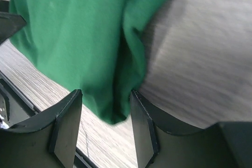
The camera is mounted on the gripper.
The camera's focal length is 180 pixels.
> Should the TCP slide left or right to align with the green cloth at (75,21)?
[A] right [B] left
B
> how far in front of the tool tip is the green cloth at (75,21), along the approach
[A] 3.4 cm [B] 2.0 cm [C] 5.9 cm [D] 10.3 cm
A
